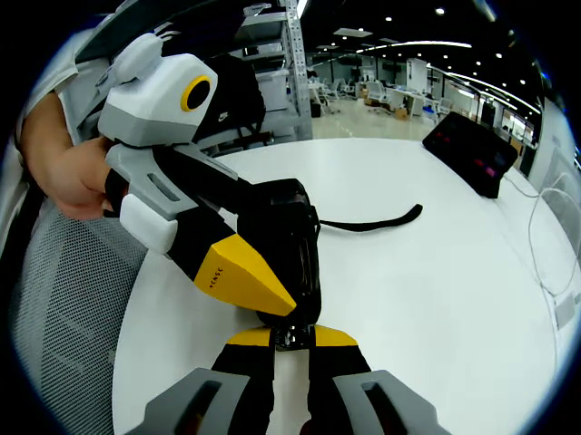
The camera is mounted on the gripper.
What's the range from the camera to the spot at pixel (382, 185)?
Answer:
257mm.
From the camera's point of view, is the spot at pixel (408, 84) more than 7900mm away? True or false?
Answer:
False.
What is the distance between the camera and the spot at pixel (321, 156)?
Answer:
339mm.
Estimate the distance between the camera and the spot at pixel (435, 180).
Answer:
258mm.
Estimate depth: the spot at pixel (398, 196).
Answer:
236mm.
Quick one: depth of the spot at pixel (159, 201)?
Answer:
72mm.
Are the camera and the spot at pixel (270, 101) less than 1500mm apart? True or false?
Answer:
True.
